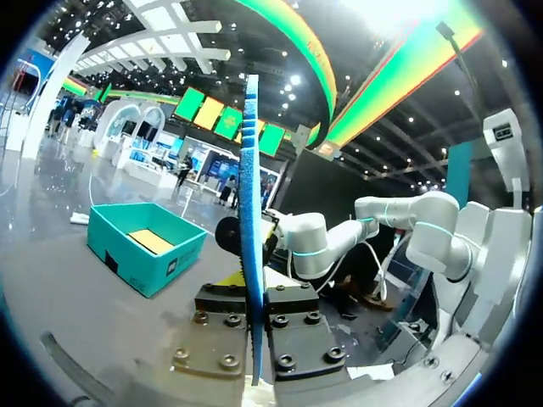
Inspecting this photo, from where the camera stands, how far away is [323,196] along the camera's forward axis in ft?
7.36

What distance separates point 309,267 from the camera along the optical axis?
1.448 feet

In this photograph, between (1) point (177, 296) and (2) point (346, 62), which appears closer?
(1) point (177, 296)

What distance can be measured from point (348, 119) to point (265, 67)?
3.03 metres

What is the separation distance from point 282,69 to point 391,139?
4.36m

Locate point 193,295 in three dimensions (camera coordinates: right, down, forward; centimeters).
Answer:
(-22.2, 28.7, 47.2)

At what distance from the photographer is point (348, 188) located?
2.23 metres

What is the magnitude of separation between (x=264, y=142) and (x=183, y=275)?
7.08m

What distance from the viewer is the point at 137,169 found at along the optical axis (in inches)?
172.38

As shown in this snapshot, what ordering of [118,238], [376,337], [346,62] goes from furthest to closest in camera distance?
[346,62] → [376,337] → [118,238]

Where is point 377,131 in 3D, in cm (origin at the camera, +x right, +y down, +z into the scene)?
(386.1, -249.3, 498.8)

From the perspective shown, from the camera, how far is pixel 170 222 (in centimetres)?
69.1

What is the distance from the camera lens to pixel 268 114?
6.90 metres

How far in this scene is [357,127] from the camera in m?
4.67

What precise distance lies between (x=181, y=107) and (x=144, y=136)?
2.04 m

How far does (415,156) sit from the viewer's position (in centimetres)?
475.1

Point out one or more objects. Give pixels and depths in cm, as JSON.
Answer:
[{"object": "insole", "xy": [249, 213], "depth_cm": 7.1}]

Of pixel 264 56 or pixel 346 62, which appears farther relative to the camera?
pixel 264 56
